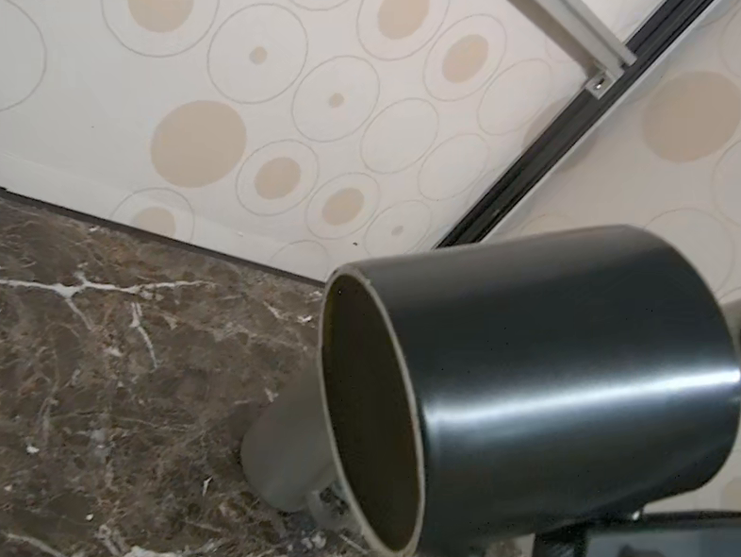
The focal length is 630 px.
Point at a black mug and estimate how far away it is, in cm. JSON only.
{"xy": [532, 375], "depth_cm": 15.6}
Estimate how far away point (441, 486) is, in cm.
15.0
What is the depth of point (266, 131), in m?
0.695
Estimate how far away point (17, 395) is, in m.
0.445
